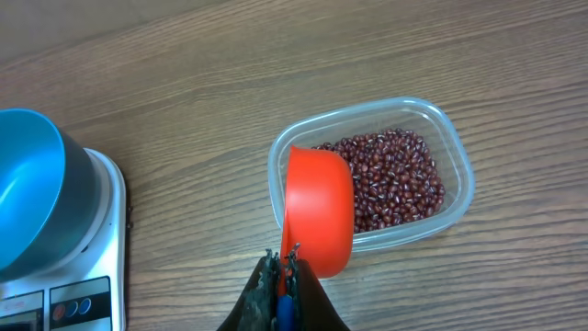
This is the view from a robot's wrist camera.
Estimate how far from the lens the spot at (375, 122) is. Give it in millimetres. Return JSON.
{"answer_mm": 275}
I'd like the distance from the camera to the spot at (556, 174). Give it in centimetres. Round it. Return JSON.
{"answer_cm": 29}
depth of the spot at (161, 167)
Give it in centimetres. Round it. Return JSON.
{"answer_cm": 36}
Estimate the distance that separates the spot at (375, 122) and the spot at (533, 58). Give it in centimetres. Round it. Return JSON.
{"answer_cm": 22}
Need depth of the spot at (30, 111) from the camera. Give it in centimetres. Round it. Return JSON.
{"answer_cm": 28}
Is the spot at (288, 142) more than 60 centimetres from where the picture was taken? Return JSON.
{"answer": false}
